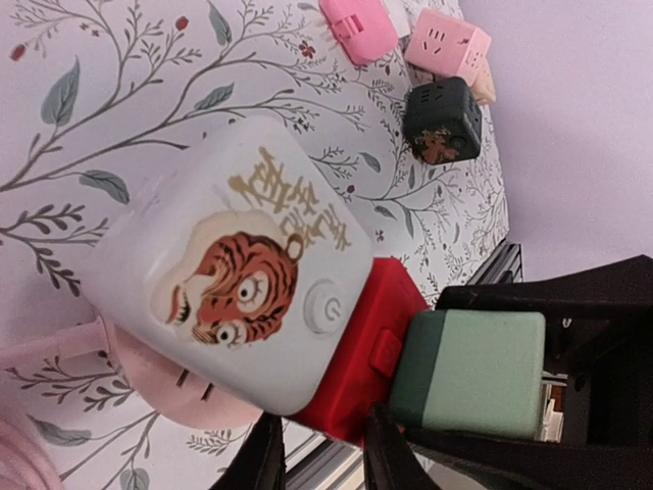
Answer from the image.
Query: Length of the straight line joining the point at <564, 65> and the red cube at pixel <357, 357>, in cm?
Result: around 65 cm
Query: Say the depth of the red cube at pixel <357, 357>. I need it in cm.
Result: around 9 cm
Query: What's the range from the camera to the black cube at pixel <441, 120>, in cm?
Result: around 26 cm
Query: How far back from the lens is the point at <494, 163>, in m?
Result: around 0.51 m
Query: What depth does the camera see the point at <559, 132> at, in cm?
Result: around 50 cm
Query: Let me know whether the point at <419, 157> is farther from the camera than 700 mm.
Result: no
